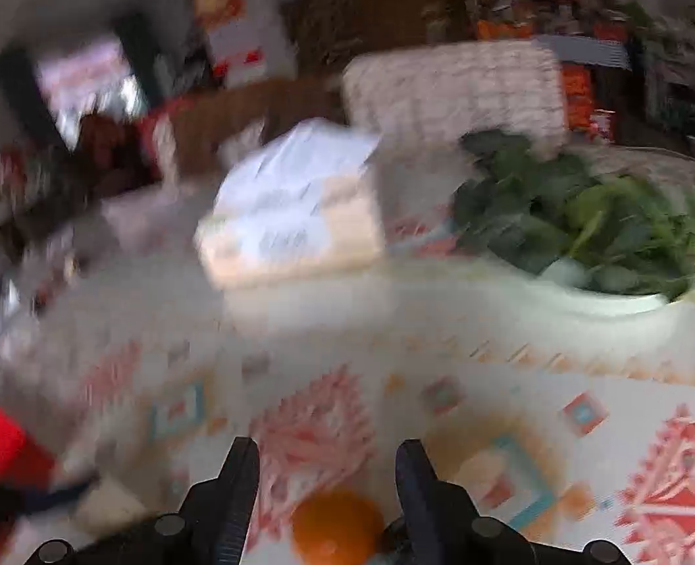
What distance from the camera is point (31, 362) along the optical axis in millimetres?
327

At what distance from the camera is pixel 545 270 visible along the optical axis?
0.219 meters

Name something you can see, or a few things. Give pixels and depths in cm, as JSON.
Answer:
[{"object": "tangerine", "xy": [336, 532], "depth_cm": 11.8}, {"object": "dark fruit", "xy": [395, 538], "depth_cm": 11.7}]

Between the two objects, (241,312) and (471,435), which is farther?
(241,312)

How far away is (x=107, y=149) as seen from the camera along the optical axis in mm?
3058

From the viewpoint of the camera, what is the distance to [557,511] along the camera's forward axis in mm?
125

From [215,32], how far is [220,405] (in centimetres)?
272.5

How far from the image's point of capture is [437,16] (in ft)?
9.561

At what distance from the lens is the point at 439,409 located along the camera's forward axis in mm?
183

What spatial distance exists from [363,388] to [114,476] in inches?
6.18

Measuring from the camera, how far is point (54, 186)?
2.891 m

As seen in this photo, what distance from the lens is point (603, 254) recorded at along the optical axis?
0.188 meters

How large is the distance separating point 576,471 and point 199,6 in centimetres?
288.7

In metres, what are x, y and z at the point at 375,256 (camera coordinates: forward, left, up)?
(0.295, -0.020, 0.019)

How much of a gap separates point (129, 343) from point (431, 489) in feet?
0.965

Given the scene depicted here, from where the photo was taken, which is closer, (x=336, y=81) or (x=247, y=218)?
(x=247, y=218)

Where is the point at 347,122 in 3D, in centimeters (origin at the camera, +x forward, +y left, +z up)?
(78.6, -0.4, 32.9)

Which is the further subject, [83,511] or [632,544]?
[83,511]
